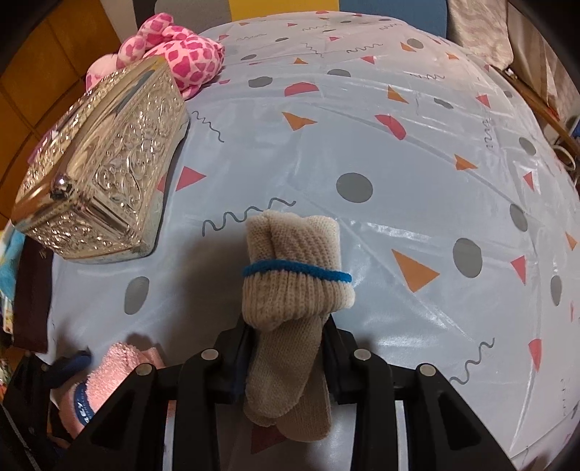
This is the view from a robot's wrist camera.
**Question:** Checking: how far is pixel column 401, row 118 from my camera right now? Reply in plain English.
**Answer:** I'd estimate 17.5 centimetres.

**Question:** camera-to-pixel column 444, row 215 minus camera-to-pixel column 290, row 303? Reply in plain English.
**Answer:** Pixel column 444, row 215 is 5.0 centimetres farther back.

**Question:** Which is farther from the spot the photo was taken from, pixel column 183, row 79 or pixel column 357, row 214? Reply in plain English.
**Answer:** Pixel column 183, row 79 is more distant.

